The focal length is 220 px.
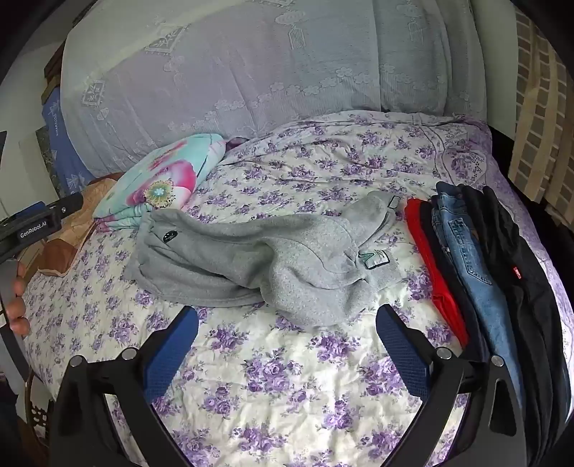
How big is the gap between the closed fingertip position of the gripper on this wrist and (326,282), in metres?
0.181

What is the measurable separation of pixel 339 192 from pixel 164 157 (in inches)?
24.10

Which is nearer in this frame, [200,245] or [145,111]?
[200,245]

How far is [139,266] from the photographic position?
1.350ft

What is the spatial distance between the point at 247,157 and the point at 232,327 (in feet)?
1.923

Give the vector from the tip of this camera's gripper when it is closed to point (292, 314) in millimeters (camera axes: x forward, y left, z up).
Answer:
(147, -4, -54)

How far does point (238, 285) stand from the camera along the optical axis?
364 mm

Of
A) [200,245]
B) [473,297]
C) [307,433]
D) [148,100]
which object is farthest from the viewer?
[148,100]

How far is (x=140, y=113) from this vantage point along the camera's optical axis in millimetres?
670

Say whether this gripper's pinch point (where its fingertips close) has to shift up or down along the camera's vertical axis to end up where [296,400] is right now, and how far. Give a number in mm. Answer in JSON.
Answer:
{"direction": "down", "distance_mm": 163}

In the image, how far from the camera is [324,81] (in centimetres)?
55.8

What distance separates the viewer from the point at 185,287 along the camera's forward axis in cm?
38.8

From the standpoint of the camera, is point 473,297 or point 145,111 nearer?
point 473,297

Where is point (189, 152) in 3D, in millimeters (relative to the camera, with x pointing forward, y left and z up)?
(654, 337, 313)

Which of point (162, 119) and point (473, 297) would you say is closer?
point (473, 297)

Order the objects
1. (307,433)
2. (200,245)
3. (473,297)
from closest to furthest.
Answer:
(307,433) < (473,297) < (200,245)

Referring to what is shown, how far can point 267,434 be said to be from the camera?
200mm

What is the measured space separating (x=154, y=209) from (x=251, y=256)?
0.389 m

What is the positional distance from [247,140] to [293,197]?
0.410 m

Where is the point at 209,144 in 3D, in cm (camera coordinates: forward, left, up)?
(71.6, 29.1, 36.6)

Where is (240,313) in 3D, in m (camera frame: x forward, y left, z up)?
(0.346, 0.080, -0.112)

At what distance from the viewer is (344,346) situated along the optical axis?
0.915 ft

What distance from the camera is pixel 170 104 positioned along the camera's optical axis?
66.2cm

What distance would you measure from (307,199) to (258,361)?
40.0 centimetres

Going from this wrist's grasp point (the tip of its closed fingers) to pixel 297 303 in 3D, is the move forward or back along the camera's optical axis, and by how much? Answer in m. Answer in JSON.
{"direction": "forward", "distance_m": 0.143}

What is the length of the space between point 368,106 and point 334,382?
2.484 ft

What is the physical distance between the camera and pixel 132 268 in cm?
41.3
